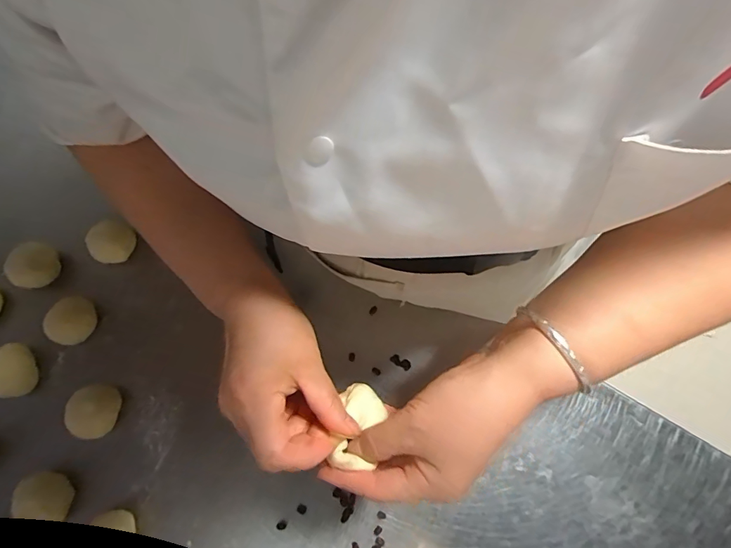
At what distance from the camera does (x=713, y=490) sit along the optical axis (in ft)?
1.551

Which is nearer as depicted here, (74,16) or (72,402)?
(74,16)

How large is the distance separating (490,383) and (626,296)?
0.096m

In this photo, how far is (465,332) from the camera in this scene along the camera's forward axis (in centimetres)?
56.3

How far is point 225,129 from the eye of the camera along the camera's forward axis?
0.199 m

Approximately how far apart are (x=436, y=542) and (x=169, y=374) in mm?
345

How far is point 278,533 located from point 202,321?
0.832ft

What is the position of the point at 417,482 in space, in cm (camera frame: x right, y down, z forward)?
(3.1, 12.8, 26.3)

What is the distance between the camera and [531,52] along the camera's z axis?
15.2cm

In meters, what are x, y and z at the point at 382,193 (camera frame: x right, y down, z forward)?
(0.008, -0.038, 0.202)

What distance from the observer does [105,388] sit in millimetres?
451

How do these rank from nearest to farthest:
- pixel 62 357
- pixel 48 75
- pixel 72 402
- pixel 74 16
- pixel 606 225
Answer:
pixel 74 16 → pixel 606 225 → pixel 48 75 → pixel 72 402 → pixel 62 357

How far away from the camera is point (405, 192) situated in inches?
7.83

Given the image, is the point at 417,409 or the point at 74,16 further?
the point at 417,409

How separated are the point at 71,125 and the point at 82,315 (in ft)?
0.925

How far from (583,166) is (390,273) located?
20.4cm

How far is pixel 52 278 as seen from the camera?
50.5 cm

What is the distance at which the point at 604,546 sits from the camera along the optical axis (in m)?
0.449

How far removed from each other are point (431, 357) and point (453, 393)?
30.6cm

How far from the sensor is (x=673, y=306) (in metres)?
0.250

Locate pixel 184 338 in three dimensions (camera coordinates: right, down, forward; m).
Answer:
(-0.221, 0.078, 0.512)

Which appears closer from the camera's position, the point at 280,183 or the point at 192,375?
the point at 280,183

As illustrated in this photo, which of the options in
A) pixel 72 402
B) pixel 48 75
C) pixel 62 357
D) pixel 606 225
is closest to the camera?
pixel 606 225
